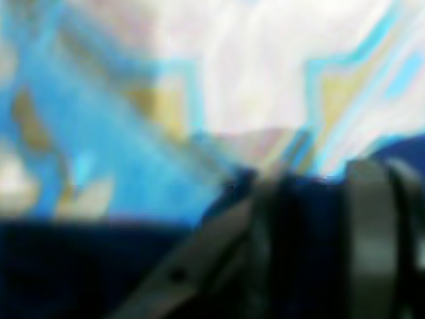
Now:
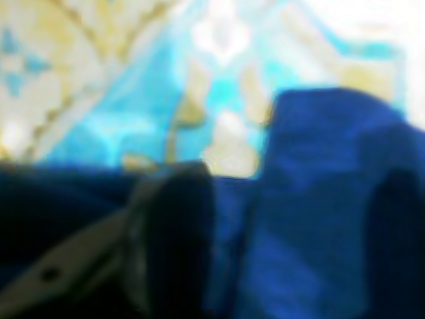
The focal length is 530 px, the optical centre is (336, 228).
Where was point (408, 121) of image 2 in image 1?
[212, 135]
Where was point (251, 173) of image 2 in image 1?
[32, 205]
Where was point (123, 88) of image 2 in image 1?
out of view
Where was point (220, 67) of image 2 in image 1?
out of view
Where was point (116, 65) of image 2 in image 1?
out of view
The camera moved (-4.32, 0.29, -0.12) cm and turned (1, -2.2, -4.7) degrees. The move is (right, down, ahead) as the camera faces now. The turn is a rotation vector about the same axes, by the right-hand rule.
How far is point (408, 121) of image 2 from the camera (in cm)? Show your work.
In image 1: (212, 135)
Lens distortion: small
With the camera's turn undone = (212, 135) rotated by (-1, 2.2, 4.7) degrees = (241, 136)
Disparity in x = 241 - 408 = -167 px
Pixels from centre = 241 - 336 = -95 px
Depth = (focal length * move right - pixels from centre * move ahead) / disparity = (530 * (-4.32) - (-95) * (-0.12)) / (-167) = (-2289.6 - 11.4) / (-167) = -2301 / (-167) = 13.8 cm
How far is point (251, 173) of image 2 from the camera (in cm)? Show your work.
In image 1: (32, 205)
Lens distortion: small
With the camera's turn undone = (32, 205) rotated by (-1, 2.2, 4.7) degrees = (61, 191)
Disparity in x = 61 - 251 = -190 px
Pixels from centre = 61 - 336 = -275 px
Depth = (focal length * move right - pixels from centre * move ahead) / disparity = (530 * (-4.32) - (-275) * (-0.12)) / (-190) = (-2289.6 - 33) / (-190) = -2322.6 / (-190) = 12.2 cm
